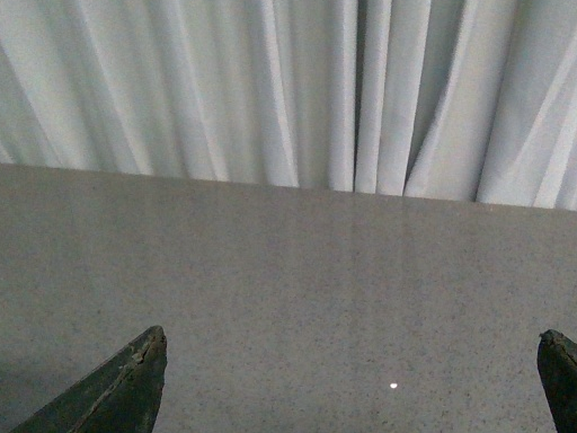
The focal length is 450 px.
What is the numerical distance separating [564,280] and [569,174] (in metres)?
0.177

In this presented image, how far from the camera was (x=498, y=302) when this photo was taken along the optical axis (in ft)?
1.453

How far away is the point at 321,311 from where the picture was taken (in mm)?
450

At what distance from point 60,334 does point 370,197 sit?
0.428 m

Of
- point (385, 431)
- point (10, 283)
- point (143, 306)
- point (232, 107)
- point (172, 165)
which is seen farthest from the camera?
point (172, 165)

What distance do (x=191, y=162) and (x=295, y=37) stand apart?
26.0cm

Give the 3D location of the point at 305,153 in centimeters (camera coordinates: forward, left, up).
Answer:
(69.4, -2.7, 9.5)

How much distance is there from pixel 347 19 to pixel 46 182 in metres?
0.550

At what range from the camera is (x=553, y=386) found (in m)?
0.088

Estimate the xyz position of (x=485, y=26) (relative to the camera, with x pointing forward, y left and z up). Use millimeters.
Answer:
(513, -226, 219)

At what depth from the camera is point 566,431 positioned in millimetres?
83

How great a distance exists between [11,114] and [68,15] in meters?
0.233

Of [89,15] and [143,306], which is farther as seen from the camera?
[89,15]

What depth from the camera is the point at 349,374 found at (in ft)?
1.235

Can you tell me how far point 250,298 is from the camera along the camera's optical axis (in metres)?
0.477

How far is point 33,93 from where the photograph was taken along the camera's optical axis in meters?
0.740

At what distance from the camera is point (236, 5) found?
1.987ft

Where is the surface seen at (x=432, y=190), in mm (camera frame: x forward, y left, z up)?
(641, -208, 38)

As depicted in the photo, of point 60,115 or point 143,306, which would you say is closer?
point 143,306

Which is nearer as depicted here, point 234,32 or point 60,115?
point 234,32

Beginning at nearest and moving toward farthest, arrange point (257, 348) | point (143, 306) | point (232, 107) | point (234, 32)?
point (257, 348)
point (143, 306)
point (234, 32)
point (232, 107)

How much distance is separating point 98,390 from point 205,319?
1.264 feet

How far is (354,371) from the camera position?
0.380m
